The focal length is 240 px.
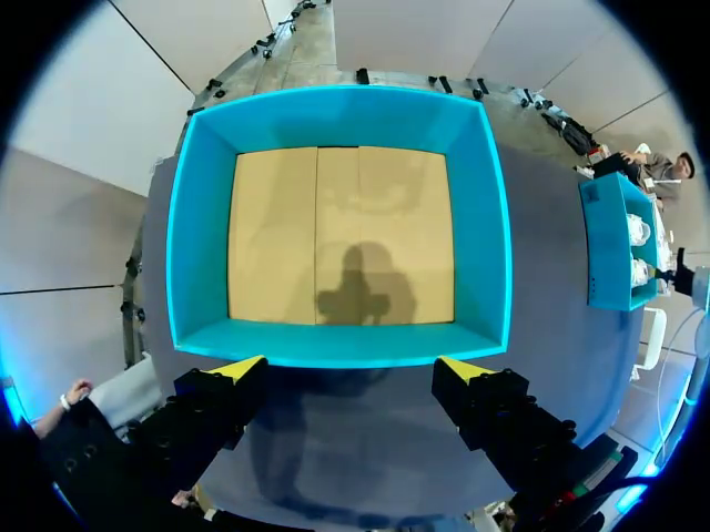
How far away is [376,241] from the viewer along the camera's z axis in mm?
339

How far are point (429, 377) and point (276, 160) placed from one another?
1.421 ft

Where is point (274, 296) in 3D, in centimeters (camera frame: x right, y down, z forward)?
(-11.6, 3.7, 33.7)

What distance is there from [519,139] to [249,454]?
2031mm

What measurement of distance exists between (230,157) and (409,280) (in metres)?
0.348

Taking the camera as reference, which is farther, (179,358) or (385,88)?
(179,358)

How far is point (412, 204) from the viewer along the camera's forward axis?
1.112 ft

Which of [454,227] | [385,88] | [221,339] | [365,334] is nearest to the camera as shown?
[385,88]

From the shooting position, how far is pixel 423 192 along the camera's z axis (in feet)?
1.111

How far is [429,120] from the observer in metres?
0.252

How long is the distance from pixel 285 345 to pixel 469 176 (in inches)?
12.28

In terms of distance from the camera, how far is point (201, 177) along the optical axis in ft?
0.810

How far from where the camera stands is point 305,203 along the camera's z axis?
0.337 m

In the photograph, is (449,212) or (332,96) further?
(449,212)

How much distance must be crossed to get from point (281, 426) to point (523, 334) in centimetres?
47.6

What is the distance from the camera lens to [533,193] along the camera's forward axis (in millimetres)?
346

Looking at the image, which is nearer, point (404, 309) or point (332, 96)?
point (332, 96)

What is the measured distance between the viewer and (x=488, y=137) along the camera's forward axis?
205 mm

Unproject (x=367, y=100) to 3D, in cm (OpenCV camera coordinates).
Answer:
(1.8, -20.3, 22.3)

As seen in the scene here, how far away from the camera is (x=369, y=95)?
0.216m

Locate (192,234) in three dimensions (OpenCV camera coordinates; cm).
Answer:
(-20.1, -4.7, 24.3)

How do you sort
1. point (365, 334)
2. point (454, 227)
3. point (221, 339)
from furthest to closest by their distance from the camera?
point (454, 227), point (365, 334), point (221, 339)

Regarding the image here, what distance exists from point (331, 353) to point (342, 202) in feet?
0.711
